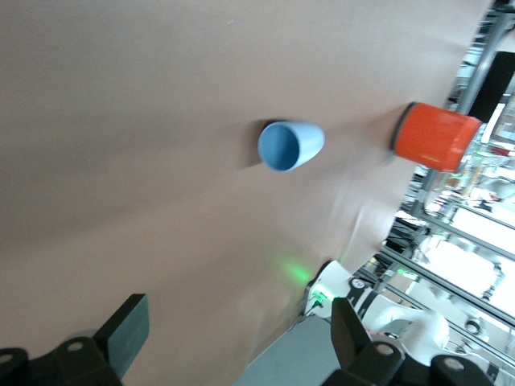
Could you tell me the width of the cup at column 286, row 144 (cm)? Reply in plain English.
Roughly 7.3 cm.
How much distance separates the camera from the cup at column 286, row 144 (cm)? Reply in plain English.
Roughly 50.7 cm.
